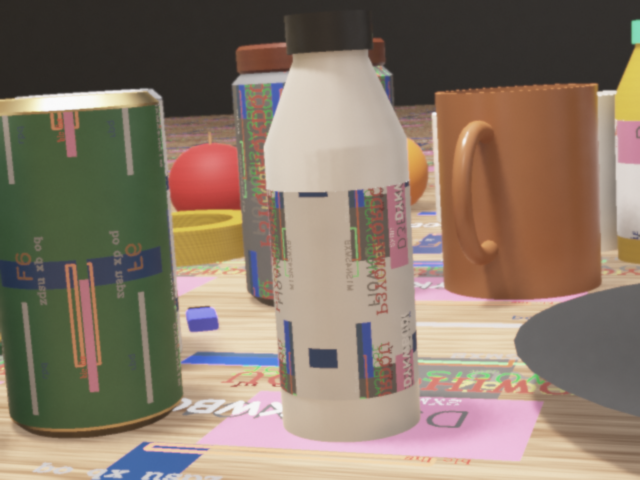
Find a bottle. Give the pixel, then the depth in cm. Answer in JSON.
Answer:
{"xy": [341, 239], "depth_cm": 36.4}

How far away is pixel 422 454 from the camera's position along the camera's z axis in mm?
359

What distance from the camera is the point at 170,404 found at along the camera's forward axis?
16.17 inches

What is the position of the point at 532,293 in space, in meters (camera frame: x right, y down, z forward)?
(0.112, 0.028, 0.577)

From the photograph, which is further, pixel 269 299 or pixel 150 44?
pixel 150 44

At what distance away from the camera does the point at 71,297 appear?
384mm

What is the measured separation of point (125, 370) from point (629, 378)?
0.183 metres

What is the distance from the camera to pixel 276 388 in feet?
1.457

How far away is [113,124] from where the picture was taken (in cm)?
38.2

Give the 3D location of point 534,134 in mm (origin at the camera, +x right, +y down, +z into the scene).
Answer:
(110, -54, 564)

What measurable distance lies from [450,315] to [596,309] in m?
0.097

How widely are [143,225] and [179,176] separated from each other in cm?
50.7

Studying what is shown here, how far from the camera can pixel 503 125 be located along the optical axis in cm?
56.5

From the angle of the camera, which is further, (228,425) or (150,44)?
(150,44)

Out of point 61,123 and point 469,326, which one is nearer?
point 61,123

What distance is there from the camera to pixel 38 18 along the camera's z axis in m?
3.694

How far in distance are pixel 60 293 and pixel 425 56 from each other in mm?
3005

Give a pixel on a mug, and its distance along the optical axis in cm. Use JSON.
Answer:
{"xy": [520, 191], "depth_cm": 56.9}

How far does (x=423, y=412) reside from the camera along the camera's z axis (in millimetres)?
402
